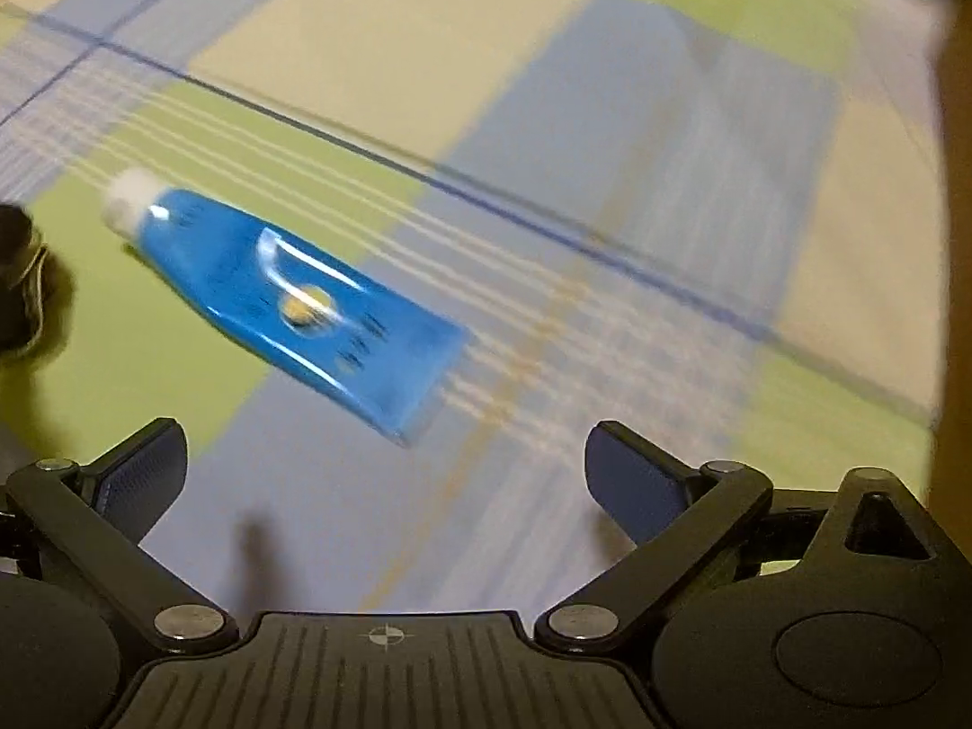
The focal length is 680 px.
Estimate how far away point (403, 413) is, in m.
0.206
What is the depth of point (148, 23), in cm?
34.8
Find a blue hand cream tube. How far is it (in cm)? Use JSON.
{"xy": [314, 316], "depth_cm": 22.2}
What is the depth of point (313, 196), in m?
0.263
